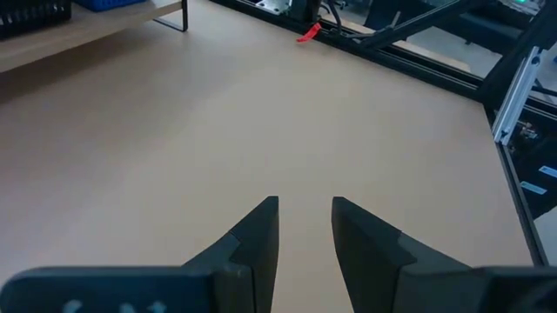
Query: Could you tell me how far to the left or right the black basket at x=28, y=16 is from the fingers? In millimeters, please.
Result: 246 millimeters to the left
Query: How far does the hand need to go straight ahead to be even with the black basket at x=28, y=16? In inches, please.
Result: 8 inches
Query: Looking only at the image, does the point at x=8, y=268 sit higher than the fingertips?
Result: no
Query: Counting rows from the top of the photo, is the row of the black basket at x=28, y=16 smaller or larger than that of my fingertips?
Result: smaller
